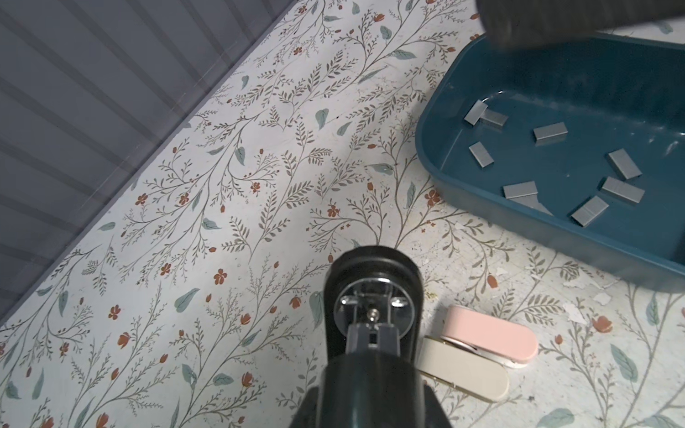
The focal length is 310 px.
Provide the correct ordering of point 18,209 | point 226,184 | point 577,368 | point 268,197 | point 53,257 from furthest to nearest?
point 53,257 > point 18,209 > point 226,184 > point 268,197 > point 577,368

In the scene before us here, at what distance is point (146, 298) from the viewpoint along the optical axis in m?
0.372

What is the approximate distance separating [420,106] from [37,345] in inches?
21.07

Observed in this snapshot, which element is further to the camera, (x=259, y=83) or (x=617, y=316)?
(x=259, y=83)

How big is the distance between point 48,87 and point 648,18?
55.6cm

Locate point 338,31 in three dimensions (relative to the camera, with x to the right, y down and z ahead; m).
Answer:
(-0.003, -0.250, 0.467)

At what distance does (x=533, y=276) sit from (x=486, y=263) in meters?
0.037

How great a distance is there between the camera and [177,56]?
49.4cm

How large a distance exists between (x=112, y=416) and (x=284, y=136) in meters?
0.337

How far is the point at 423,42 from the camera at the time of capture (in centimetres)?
39.9

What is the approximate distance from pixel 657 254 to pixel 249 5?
0.615 m

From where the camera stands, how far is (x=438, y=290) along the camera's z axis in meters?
0.262

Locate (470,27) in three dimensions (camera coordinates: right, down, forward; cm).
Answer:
(16.2, -21.8, 38.2)

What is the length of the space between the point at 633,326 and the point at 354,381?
252 millimetres

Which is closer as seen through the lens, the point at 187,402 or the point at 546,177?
the point at 546,177

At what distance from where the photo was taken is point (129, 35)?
0.444 metres

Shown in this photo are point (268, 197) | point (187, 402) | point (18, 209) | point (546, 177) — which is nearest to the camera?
point (546, 177)

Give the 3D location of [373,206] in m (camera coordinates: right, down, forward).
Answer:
(0.034, -0.006, 0.321)

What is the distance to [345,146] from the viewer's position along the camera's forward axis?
0.369 m

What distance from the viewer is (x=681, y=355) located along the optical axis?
18.8cm

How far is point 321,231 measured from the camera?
330 mm

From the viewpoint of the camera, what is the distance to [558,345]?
0.214m

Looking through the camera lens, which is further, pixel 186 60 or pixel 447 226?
pixel 186 60
